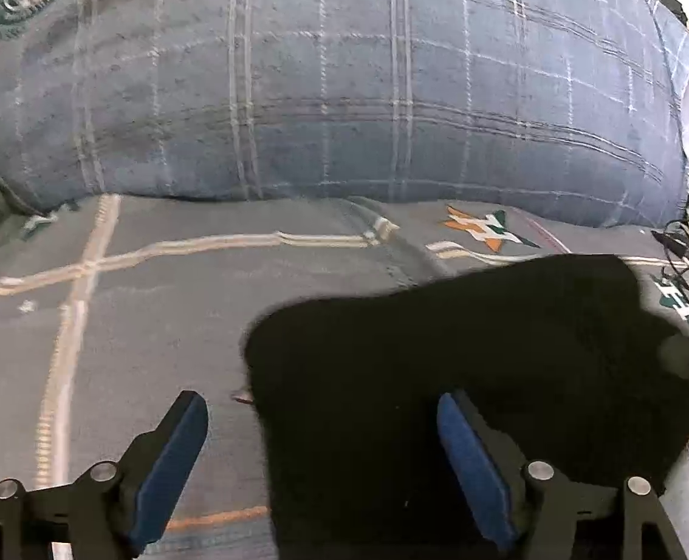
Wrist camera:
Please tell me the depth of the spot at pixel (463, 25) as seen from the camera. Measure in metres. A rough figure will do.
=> About 0.32 m.
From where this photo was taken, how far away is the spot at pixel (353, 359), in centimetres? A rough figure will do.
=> About 13 cm.
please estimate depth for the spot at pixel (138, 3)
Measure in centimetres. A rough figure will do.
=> About 24 cm.
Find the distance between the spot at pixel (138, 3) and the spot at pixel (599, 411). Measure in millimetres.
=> About 457 mm.
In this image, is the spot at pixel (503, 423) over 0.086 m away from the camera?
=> Yes.
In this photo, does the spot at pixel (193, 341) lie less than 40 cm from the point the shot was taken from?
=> Yes.
